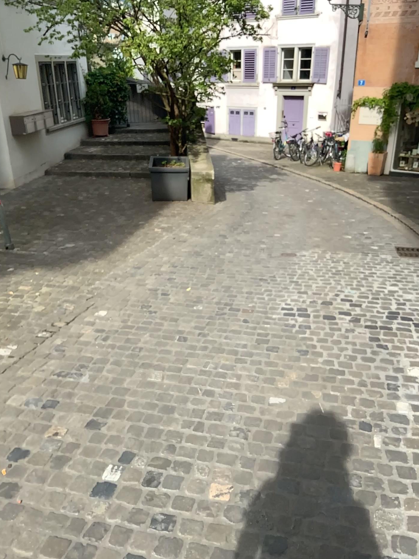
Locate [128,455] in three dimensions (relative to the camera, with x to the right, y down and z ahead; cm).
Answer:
(-38, 82, 223)

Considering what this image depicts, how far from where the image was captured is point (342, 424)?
243cm

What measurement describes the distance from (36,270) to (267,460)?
10.7 ft

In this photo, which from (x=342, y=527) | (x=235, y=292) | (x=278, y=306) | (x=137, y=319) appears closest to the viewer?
(x=342, y=527)

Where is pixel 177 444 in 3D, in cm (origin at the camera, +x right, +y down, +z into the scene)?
(-15, 79, 230)

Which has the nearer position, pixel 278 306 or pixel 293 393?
pixel 293 393

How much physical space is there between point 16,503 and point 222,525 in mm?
841

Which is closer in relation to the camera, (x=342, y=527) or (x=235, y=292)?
(x=342, y=527)

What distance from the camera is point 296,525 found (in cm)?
185

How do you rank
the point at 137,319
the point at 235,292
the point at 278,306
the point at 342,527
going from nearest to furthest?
the point at 342,527
the point at 137,319
the point at 278,306
the point at 235,292

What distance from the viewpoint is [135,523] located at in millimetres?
1856

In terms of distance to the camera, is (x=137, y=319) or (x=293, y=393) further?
(x=137, y=319)

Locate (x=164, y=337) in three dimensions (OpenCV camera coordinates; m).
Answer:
(-0.32, 0.41, 3.39)

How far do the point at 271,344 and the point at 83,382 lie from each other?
1.26m

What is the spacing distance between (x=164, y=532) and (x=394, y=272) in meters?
3.70

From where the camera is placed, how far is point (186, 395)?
269 centimetres

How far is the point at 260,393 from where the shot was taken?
271 centimetres

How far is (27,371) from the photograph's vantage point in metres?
2.97

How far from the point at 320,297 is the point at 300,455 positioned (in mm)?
2090

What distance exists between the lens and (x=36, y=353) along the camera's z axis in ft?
10.5

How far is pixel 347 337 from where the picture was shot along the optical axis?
338cm

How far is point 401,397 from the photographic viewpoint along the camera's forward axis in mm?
2656

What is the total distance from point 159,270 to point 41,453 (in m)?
2.70
